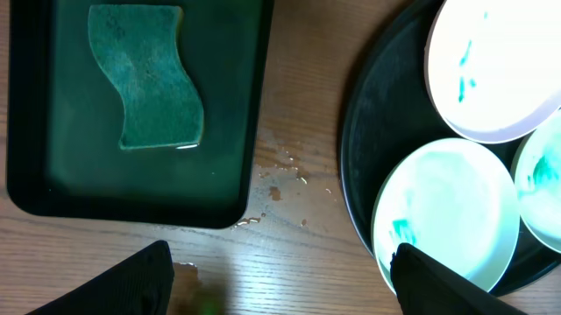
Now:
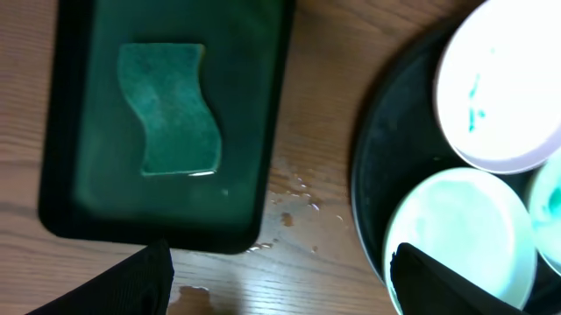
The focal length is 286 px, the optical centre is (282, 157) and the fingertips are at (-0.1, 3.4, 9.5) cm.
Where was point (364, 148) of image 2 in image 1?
[352, 118]
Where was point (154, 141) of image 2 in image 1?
[132, 112]
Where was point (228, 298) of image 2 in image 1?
[216, 274]
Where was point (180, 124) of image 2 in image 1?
[159, 94]
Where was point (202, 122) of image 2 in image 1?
[182, 92]
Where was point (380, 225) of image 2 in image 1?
[369, 197]
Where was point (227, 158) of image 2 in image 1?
[210, 130]
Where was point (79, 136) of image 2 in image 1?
[49, 108]
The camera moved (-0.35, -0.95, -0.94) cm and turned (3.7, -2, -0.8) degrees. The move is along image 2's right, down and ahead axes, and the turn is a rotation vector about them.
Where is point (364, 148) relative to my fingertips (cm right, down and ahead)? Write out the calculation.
Match in image 1: (352, 118)
Lens distortion: small, but the shift is too small to rely on once the turn is undone
Depth: about 29.4 cm
Right of the camera = (x - centre x) * depth / focal length = (364 - 282) * 29.4 / 286 = 8.4 cm
Down from the camera = (y - centre y) * depth / focal length = (148 - 157) * 29.4 / 286 = -0.9 cm
Offset = (right, down, depth) - fingertips = (8.4, -0.9, 29.4) - (-0.1, 3.4, 9.5) = (8.5, -4.3, 19.9) cm
Between the fingers? no
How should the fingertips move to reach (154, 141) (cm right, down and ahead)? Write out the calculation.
Match in image 1: (132, 112)
Lens distortion: small
Without the rotation = (132, 112) rotated by (-3.7, 2, 0.8) degrees = (146, 129)
Disparity in y = 129 - 141 = -12 px
Pixels from centre = 129 - 157 = -28 px
Depth = (focal length * move down - pixels from centre * move ahead) / disparity = (286 * (-0.95) - (-28) * (-0.94)) / (-12) = (-271.7 - 26.32) / (-12) = -298.02 / (-12) = 24.8 cm
Right of the camera = (x - centre x) * depth / focal length = (154 - 282) * 24.8 / 286 = -11.1 cm
Down from the camera = (y - centre y) * depth / focal length = (141 - 157) * 24.8 / 286 = -1.4 cm
Offset = (right, down, depth) - fingertips = (-11.1, -1.4, 24.8) - (-0.1, 3.4, 9.5) = (-11.0, -4.8, 15.3) cm
Between the fingers? no
